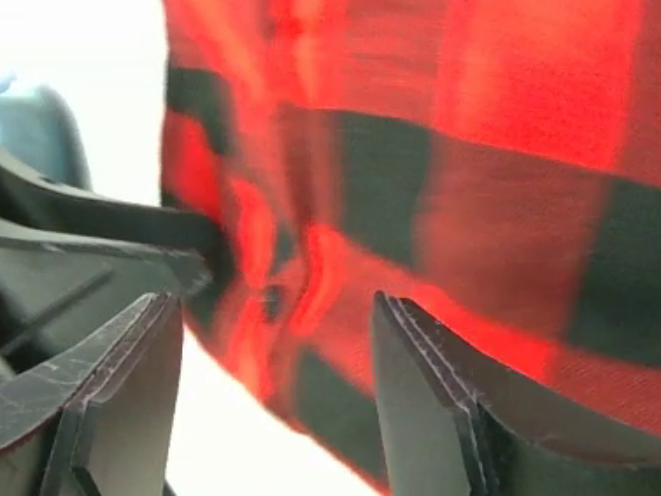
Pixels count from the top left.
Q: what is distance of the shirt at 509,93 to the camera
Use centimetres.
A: Approximately 16 centimetres.
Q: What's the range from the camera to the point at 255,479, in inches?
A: Approximately 16 inches.
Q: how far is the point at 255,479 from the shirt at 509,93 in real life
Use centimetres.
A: Approximately 31 centimetres.
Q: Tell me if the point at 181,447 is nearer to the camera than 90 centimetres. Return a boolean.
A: True
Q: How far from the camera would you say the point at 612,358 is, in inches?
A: Approximately 6 inches.
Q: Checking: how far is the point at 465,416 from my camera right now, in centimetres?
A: Approximately 8 centimetres.
